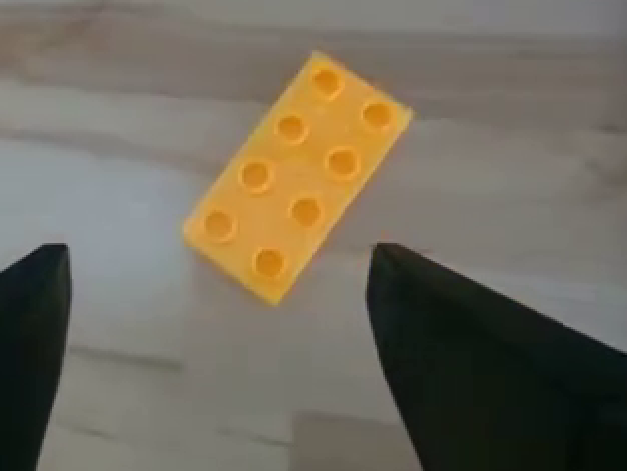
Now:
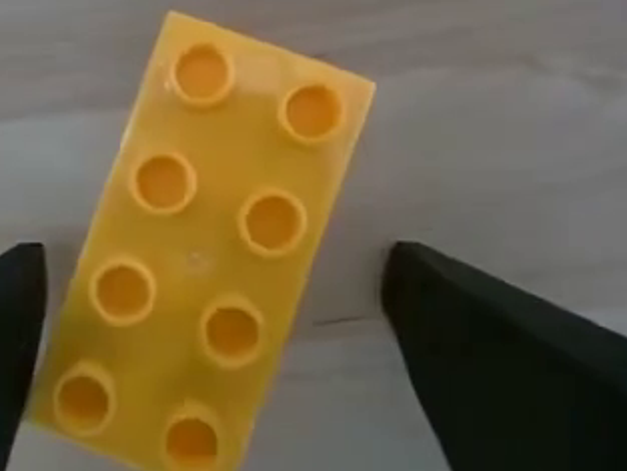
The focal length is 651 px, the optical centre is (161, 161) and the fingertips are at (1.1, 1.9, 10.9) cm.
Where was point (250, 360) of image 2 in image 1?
[311, 228]
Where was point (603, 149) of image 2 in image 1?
[545, 185]
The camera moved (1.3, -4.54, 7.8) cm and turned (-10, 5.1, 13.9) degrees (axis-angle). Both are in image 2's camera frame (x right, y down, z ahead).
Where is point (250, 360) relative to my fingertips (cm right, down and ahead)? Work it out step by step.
Same point in image 1: (311, 228)
Lens distortion: small
With the camera's turn undone = (311, 228) rotated by (10, -5.1, -13.9) degrees = (249, 84)
Disparity in y = 84 - 360 = -276 px
Pixels from centre = 84 - 161 = -77 px
Depth = (focal length * move down - pixels from centre * move ahead) / disparity = (651 * (-4.54) - (-77) * 7.8) / (-276) = (-2955.54 - (-600.6)) / (-276) = -2354.94 / (-276) = 8.5 cm
Right of the camera = (x - centre x) * depth / focal length = (250 - 161) * 8.5 / 651 = 1.2 cm
Down from the camera = (y - centre y) * depth / focal length = (360 - 161) * 8.5 / 651 = 2.6 cm
Offset = (right, down, depth) - fingertips = (1.2, 2.6, 8.5) - (1.1, 1.9, 10.9) = (0.1, 0.7, -2.4) cm
Would the fingertips close on that exact spot? yes
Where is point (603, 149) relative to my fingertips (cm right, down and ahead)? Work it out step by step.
Same point in image 1: (545, 185)
Lens distortion: small
With the camera's turn undone = (545, 185) rotated by (10, -5.1, -13.9) degrees = (459, -11)
Disparity in y = -11 - 149 = -160 px
Pixels from centre = -11 - 161 = -172 px
Depth = (focal length * move down - pixels from centre * move ahead) / disparity = (651 * (-4.54) - (-172) * 7.8) / (-160) = (-2955.54 - (-1341.6)) / (-160) = -1613.94 / (-160) = 10.1 cm
Right of the camera = (x - centre x) * depth / focal length = (603 - 161) * 10.1 / 651 = 6.9 cm
Down from the camera = (y - centre y) * depth / focal length = (149 - 161) * 10.1 / 651 = -0.2 cm
Offset = (right, down, depth) - fingertips = (6.9, -0.2, 10.1) - (1.1, 1.9, 10.9) = (5.8, -2.1, -0.8) cm
Would the fingertips close on that exact spot? no
